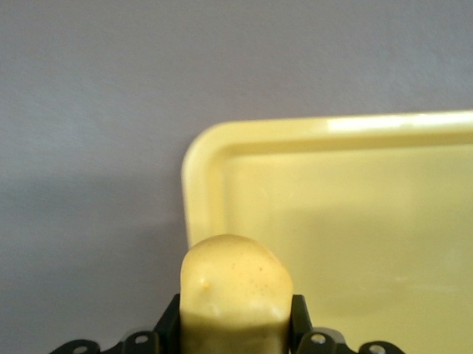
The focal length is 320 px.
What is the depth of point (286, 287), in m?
0.137
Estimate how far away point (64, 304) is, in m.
0.269
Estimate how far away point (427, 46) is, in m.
0.235
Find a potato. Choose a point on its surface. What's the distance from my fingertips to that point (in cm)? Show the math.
Where the fingertips would meet: at (239, 325), depth ≈ 16.4 cm
Potato: at (235, 283), depth ≈ 12.6 cm
Forward = object depth - fingertip depth = 12.6 - 16.4 = -3.8 cm
Right of the fingertips ≈ 0.1 cm
Down from the fingertips ≈ -3.1 cm
Total distance = √(forward² + right² + down²) = √((-3.8)² + 0.1² + (-3.1)²) = 4.9 cm
